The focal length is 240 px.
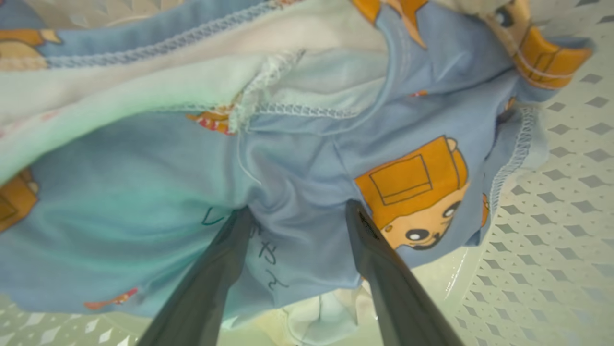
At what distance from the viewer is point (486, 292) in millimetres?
142

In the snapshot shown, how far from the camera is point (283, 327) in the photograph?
148mm
